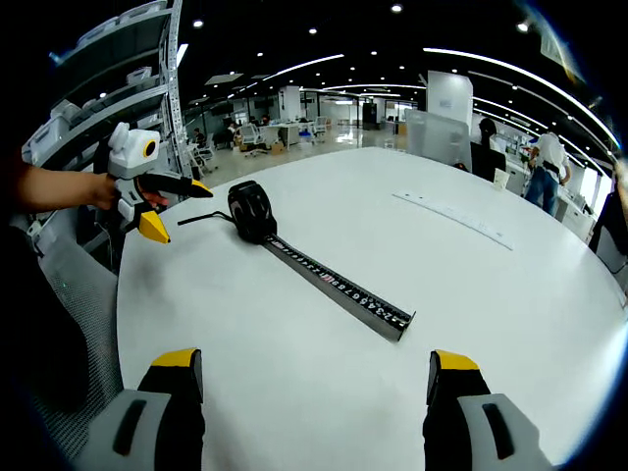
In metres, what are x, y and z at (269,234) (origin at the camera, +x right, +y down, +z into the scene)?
(-0.070, -0.024, 0.304)

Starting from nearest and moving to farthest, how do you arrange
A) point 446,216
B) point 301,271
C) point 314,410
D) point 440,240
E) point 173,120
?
point 314,410 → point 301,271 → point 440,240 → point 446,216 → point 173,120

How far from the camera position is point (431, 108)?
3647 mm

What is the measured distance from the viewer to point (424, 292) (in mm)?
215

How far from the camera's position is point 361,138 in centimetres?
443.2

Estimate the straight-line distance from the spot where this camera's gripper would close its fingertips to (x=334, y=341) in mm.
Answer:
58

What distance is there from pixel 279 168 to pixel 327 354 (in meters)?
0.632

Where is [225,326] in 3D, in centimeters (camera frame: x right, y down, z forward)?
(-9.5, 7.9, 19.2)

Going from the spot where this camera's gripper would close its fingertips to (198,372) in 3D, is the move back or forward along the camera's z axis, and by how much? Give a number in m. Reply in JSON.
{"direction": "back", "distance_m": 0.040}

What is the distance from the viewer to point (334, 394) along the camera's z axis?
137 mm

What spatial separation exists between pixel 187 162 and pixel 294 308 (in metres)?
1.009

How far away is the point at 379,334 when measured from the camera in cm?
18.0

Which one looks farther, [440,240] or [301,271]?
[440,240]

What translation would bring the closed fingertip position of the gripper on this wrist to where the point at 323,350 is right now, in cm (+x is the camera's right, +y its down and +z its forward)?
(0.2, 2.8, 4.5)

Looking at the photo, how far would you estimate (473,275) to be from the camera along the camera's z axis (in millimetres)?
227

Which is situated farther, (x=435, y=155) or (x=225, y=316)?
(x=435, y=155)

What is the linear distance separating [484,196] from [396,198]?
325 mm

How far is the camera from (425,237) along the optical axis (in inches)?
11.72

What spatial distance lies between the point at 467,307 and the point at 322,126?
5.631 m

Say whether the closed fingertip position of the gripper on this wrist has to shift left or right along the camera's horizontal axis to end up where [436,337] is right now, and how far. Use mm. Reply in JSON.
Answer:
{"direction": "right", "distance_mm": 115}

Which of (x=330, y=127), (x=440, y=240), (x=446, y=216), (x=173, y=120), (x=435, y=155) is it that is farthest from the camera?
(x=330, y=127)

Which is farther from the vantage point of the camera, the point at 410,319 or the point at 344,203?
the point at 344,203

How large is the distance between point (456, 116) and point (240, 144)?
550.1cm

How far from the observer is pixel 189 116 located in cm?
437.6

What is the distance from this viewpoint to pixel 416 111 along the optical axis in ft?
2.954

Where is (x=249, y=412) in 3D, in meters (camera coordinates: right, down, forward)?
(-0.054, 0.131, 0.124)

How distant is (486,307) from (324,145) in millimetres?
4990
